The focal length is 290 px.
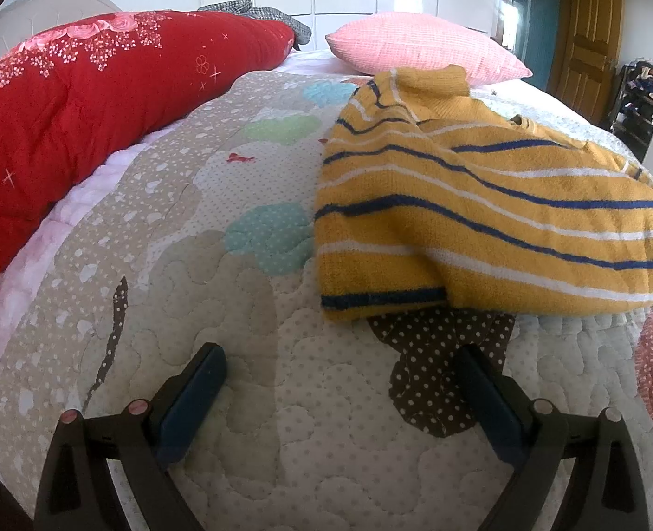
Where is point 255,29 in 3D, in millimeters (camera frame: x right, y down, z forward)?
(-170, -529, 466)

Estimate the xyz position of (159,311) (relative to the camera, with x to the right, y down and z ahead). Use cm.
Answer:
(-8.0, 2.2, 11.8)

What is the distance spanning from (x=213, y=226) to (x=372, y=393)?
0.422 feet

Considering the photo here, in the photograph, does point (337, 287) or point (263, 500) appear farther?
point (337, 287)

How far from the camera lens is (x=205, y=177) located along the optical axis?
0.204 m

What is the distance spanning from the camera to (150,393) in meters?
0.089

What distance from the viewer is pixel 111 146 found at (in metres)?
0.262

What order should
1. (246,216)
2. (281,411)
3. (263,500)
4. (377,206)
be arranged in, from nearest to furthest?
(263,500), (281,411), (377,206), (246,216)

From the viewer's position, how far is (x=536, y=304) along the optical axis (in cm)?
9.5

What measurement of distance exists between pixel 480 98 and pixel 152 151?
19.59 inches

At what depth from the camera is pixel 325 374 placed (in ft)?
0.324

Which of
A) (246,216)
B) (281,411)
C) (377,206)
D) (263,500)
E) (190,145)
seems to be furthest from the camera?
(190,145)

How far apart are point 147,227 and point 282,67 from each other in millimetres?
732

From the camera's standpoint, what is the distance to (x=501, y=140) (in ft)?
0.470

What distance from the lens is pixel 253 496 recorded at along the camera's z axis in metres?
0.066

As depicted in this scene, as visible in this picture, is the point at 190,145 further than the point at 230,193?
Yes

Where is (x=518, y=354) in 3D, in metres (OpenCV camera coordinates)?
(0.081, 0.038, 0.098)

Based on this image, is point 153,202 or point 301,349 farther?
point 153,202

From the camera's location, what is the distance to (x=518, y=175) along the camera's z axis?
5.35 inches

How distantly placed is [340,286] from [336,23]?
2124 millimetres

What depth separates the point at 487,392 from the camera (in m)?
0.073

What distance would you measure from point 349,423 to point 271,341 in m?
0.044

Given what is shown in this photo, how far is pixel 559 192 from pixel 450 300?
0.111 meters
